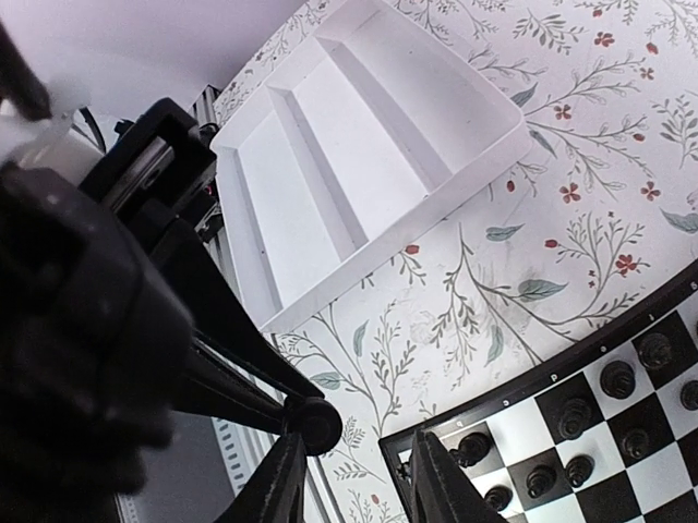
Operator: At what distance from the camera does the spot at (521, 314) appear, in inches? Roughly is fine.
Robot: 8
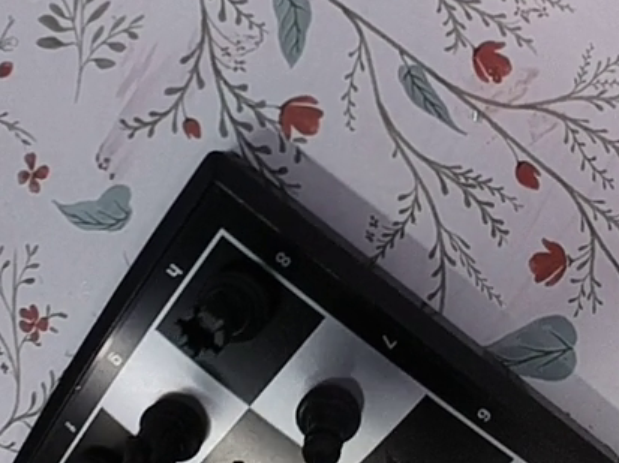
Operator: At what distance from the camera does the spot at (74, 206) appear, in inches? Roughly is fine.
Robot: 6
